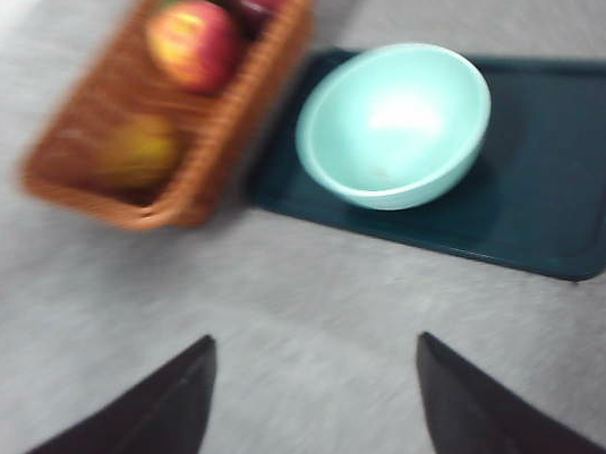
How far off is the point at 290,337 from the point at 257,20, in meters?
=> about 0.277 metres
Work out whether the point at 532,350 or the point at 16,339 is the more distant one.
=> the point at 16,339
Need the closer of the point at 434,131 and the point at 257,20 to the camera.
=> the point at 434,131
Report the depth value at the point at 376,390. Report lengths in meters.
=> about 0.310 metres
